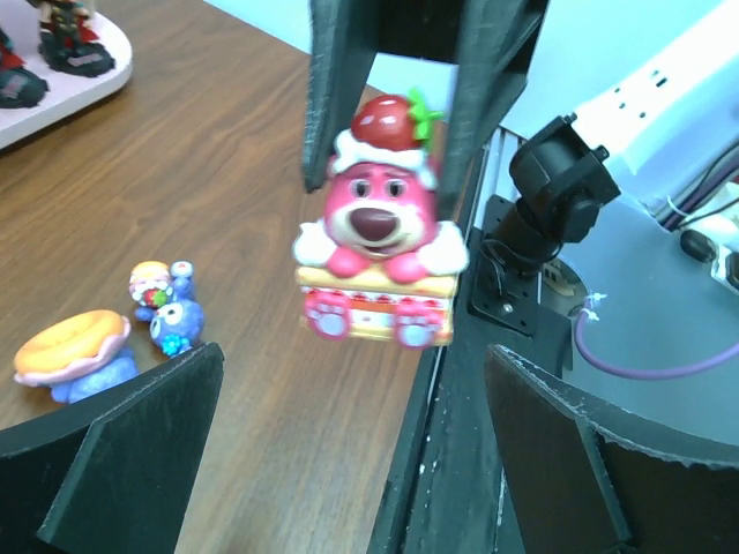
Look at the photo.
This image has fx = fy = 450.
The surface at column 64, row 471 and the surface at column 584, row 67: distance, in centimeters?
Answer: The surface at column 584, row 67 lies at a distance from the surface at column 64, row 471 of about 71.0cm.
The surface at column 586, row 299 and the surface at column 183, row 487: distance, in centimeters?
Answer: The surface at column 183, row 487 lies at a distance from the surface at column 586, row 299 of about 47.2cm.
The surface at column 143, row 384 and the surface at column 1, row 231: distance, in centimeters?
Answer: The surface at column 1, row 231 lies at a distance from the surface at column 143, row 384 of about 30.6cm.
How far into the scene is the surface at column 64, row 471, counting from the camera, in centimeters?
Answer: From the lens, the surface at column 64, row 471 is about 7.2cm away.
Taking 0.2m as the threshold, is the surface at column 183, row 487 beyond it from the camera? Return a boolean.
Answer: false
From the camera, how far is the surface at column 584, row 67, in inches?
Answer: In camera coordinates, the surface at column 584, row 67 has a depth of 24.0in.
